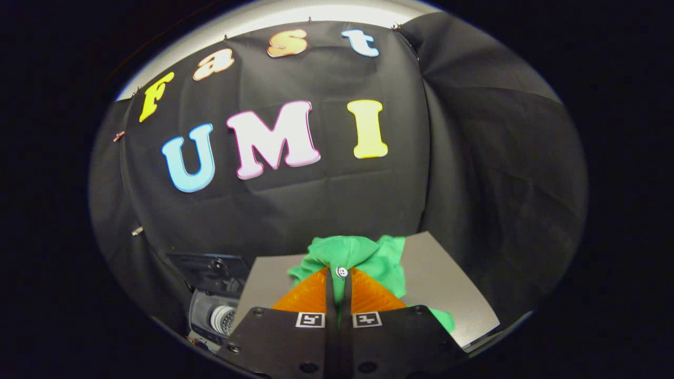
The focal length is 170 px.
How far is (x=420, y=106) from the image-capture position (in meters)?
0.701

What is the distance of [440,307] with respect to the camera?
0.159m

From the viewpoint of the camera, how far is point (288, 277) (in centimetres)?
27.6

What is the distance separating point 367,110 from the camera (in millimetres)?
663

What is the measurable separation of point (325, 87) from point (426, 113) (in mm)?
526

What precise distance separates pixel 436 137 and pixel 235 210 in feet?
3.328

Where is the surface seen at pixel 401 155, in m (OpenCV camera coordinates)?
(0.283, -0.223, 0.759)

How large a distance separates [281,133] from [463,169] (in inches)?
32.58

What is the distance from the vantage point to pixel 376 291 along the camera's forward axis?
0.318ft

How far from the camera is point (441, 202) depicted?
770 mm

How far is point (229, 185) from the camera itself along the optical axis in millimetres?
622

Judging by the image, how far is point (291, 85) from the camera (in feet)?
1.823

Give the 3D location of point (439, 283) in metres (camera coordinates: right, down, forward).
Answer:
(0.151, 0.154, 0.200)

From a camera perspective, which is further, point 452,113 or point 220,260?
point 452,113

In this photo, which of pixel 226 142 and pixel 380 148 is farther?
pixel 380 148

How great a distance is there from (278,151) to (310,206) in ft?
0.997

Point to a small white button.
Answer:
[342,271]

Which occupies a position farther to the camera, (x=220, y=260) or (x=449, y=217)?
(x=449, y=217)
